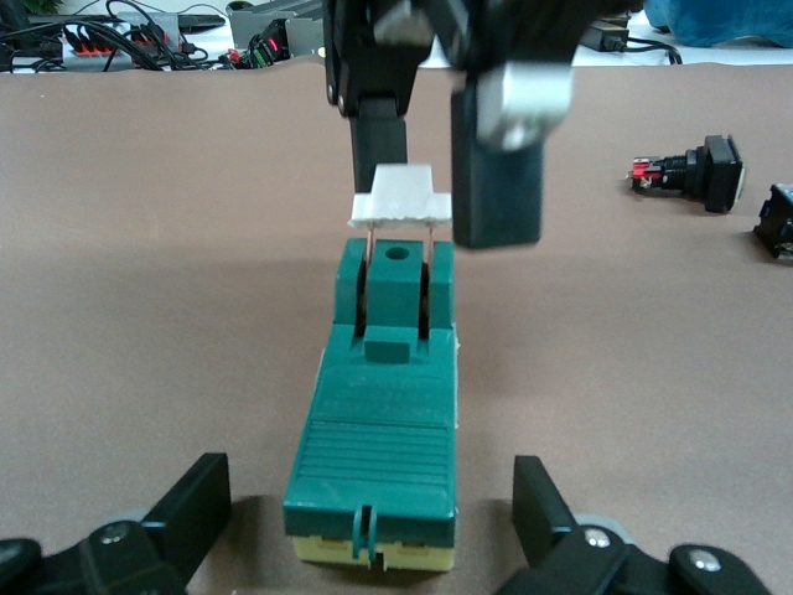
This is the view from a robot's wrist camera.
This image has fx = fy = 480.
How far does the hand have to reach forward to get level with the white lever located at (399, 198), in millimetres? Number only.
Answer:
28
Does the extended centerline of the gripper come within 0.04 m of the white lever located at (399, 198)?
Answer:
Nope
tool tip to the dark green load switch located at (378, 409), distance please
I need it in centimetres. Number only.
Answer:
4
